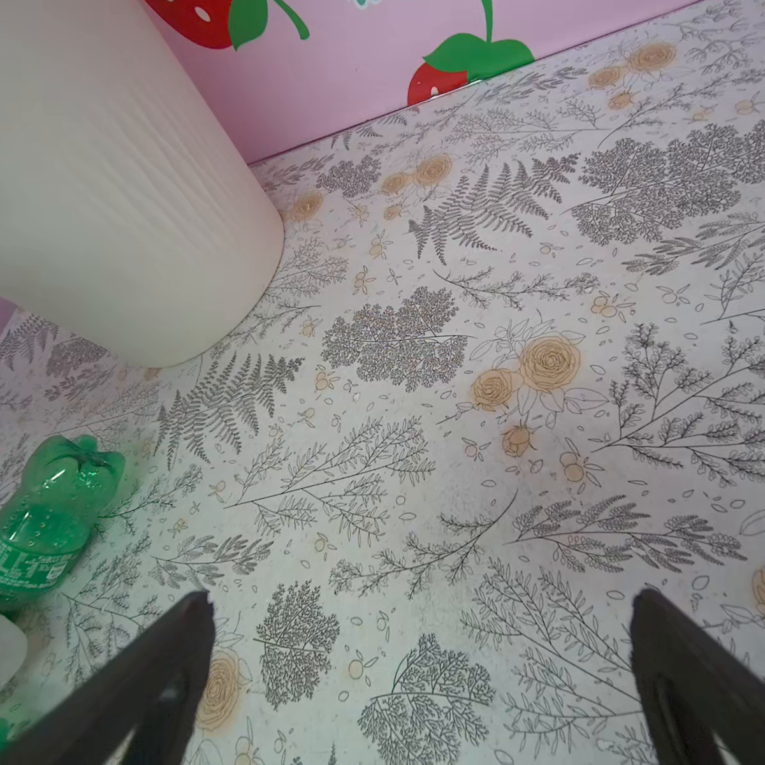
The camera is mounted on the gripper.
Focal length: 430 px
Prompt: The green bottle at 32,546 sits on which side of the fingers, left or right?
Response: Left

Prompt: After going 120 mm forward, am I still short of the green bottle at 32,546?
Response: Yep

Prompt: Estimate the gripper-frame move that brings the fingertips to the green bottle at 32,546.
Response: 283 mm left / 159 mm down / 168 mm forward

